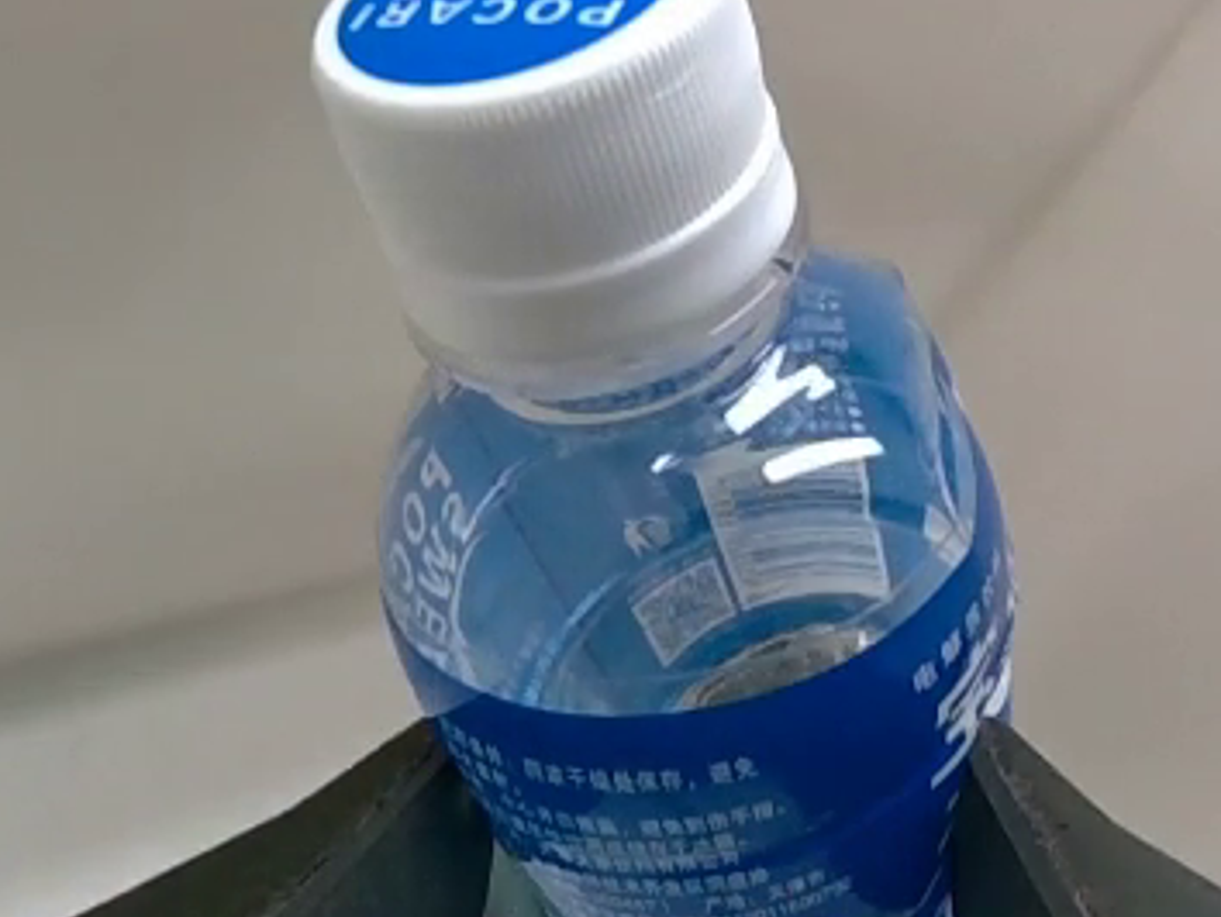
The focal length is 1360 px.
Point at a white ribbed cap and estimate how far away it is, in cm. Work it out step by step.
Pixel: (543, 94)
Edges: (361, 187), (759, 74)
Apparent size = √((759 − 361)² + (187 − 74)²) = 414 px
True size ≈ 2.9 cm
Distance = focal length × true size / apparent size = 1360 × 2.9 / 414 = 9.5 cm
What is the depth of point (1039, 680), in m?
0.761
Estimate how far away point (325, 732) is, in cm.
64.5
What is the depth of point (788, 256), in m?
0.109
